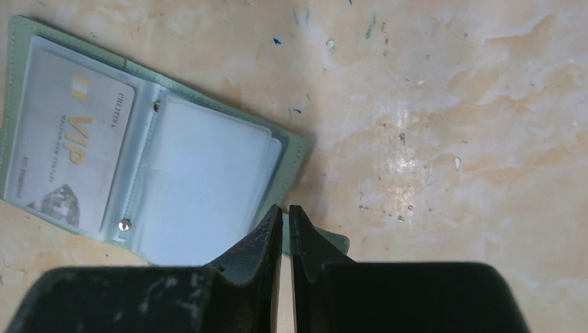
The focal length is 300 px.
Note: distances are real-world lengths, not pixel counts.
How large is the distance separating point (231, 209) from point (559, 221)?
0.167m

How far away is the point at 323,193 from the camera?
0.159 meters

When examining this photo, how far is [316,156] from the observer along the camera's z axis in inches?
6.12

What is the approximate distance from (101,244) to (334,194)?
0.146 m

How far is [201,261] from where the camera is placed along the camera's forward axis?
169mm

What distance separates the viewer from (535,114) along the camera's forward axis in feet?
0.457

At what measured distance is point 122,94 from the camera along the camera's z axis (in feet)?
0.499

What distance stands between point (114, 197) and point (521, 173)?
8.31 inches

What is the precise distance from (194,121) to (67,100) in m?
0.069

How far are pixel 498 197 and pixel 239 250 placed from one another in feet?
0.442

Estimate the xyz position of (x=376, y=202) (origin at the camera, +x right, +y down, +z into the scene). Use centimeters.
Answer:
(4.3, 1.9, 15.8)

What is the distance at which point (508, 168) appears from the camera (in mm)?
146

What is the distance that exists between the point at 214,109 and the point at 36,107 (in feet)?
0.320

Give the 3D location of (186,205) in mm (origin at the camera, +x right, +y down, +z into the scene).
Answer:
(-58, 21, 161)

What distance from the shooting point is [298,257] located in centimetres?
8.3

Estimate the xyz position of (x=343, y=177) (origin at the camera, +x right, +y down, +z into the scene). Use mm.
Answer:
(26, 6, 156)

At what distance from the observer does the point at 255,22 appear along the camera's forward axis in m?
0.144

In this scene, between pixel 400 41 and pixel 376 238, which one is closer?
pixel 400 41

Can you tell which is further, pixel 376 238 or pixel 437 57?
pixel 376 238

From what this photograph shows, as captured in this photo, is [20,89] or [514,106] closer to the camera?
[514,106]

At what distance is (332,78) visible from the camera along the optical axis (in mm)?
146
